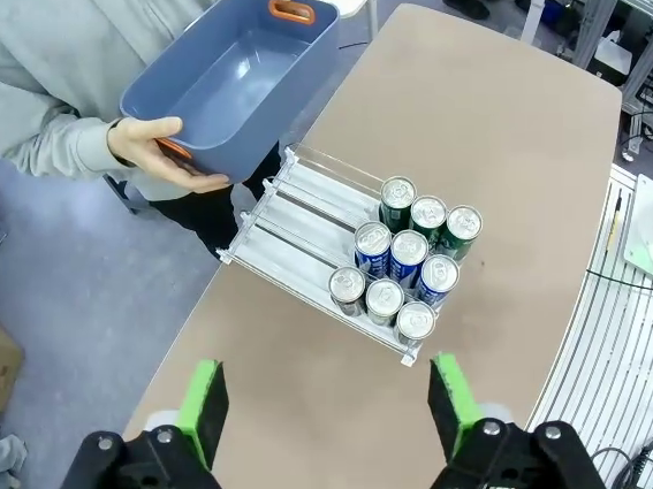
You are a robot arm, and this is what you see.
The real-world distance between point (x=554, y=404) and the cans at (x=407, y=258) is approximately 47.8 cm.
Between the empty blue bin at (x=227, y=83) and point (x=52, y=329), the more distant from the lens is point (x=52, y=329).
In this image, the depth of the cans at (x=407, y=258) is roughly 55.3 cm.
